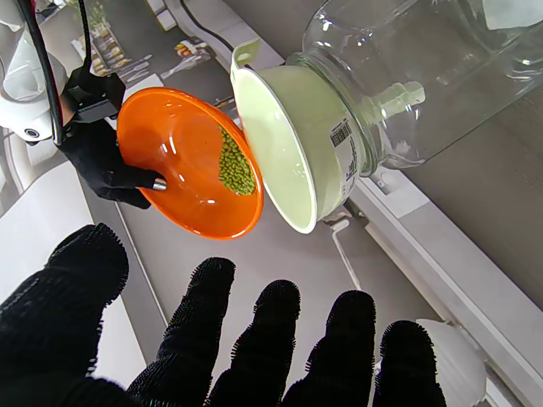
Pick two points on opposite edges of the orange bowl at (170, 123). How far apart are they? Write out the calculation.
Real span ~ 16.6 cm
Edge pixels: (150, 88), (234, 237)
Apparent span = sqrt((234 - 150)**2 + (237 - 88)**2) = 171 px
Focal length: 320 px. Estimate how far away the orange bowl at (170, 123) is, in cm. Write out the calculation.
Distance = focal length * real span / apparent span = 320 * 16.6 / 171 = 31.1 cm
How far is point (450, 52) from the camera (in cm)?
16.1
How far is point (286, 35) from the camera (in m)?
0.58
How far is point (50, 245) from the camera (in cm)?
58.3
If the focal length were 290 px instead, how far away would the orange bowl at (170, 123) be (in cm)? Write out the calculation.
Distance = focal length * real span / apparent span = 290 * 16.6 / 171 = 28.2 cm
